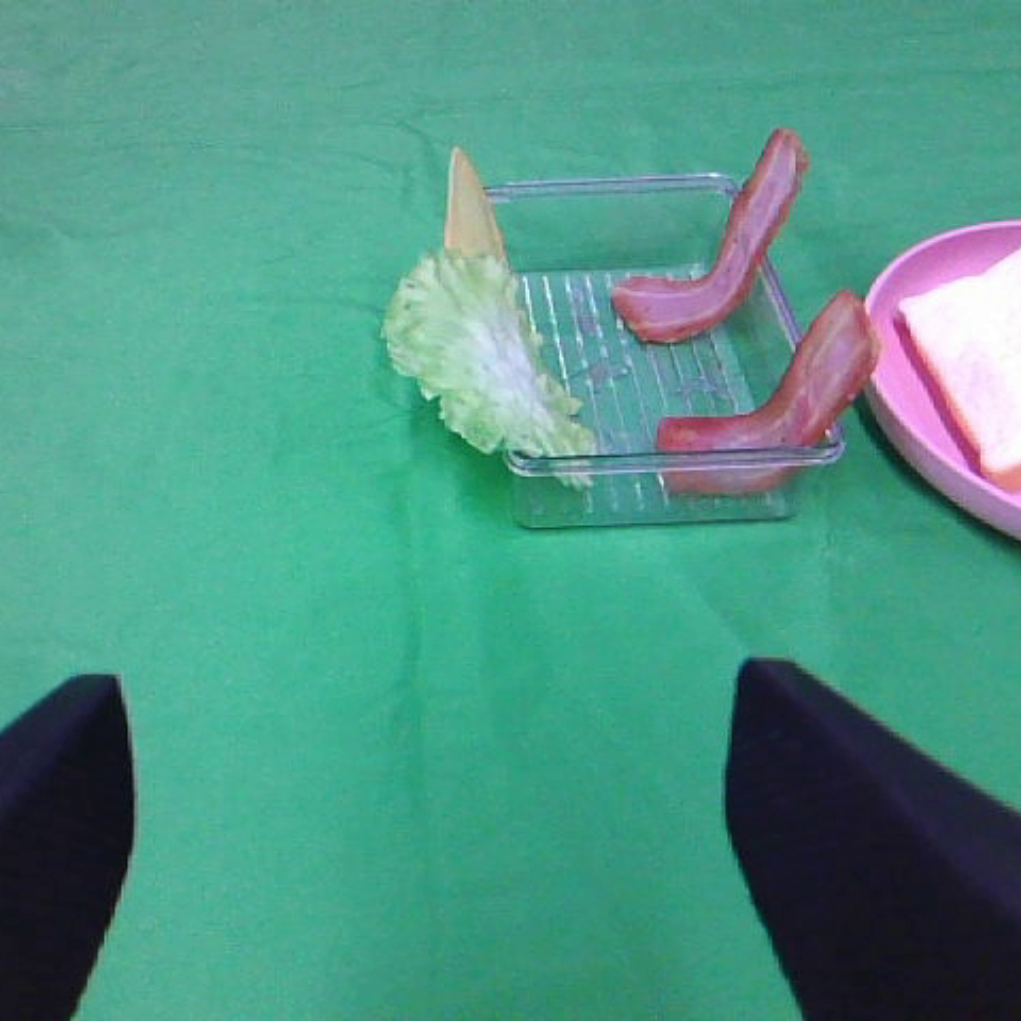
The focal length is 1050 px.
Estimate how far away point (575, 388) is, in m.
0.504
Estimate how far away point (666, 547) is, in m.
0.442
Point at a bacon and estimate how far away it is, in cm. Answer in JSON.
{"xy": [666, 309], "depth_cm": 53.3}
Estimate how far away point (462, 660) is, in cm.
40.6
